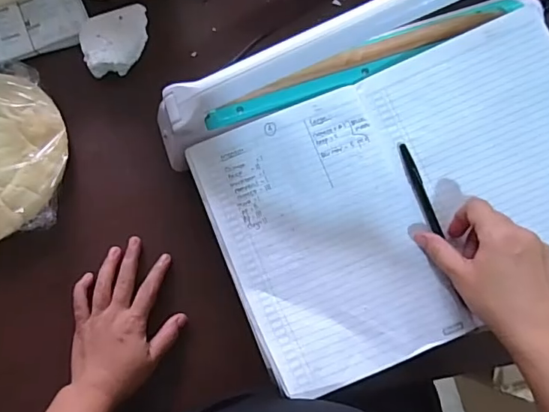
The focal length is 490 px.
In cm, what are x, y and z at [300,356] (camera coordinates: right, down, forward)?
(1.9, 12.3, 41.4)

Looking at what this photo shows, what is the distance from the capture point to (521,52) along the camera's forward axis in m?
0.467

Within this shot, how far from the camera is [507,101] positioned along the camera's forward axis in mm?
472

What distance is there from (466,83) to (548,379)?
25.9 cm

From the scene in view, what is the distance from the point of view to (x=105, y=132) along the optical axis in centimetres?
54.0

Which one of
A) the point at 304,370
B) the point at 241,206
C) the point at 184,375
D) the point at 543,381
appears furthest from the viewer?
the point at 184,375

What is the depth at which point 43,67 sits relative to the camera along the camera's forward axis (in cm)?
53.6

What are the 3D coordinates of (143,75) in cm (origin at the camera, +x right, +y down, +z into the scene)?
(-15.5, -15.4, 55.5)

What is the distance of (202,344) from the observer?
20.34 inches

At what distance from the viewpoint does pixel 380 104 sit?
47.8 centimetres

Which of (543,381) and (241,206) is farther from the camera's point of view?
(241,206)

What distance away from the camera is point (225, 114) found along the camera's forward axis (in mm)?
473

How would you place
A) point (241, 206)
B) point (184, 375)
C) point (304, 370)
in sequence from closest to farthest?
1. point (304, 370)
2. point (241, 206)
3. point (184, 375)

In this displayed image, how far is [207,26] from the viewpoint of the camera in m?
0.572

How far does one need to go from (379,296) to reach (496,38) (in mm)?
263

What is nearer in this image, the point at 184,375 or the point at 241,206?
the point at 241,206

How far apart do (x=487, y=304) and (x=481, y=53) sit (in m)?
0.233

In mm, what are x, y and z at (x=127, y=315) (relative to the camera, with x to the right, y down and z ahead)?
(-148, 109, 484)

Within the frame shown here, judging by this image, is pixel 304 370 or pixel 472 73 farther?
pixel 472 73

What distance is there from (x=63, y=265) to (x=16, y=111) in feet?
0.588

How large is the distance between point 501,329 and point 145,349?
0.311m

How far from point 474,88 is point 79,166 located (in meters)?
0.415

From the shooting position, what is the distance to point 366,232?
46.1cm
